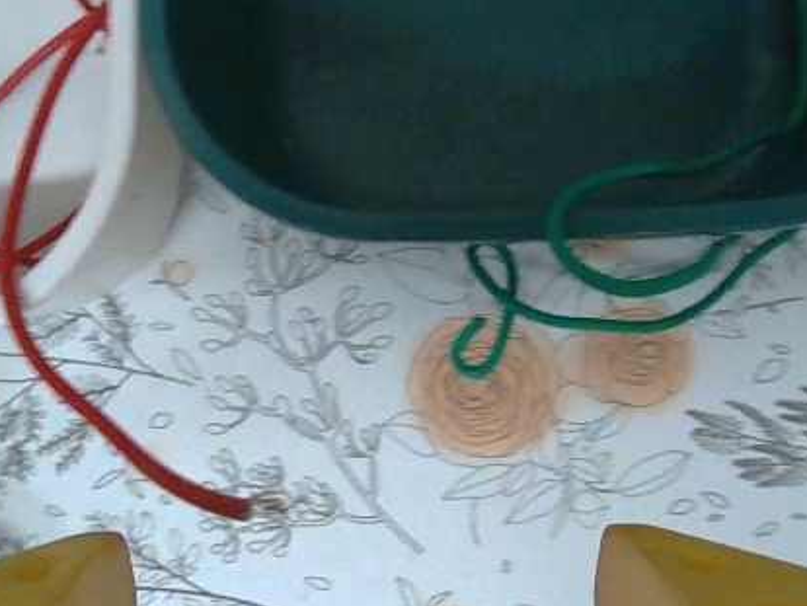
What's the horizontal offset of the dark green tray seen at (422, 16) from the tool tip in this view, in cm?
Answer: Right: 1.8 centimetres.
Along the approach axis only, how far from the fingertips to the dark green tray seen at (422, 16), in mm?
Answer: ~153 millimetres.
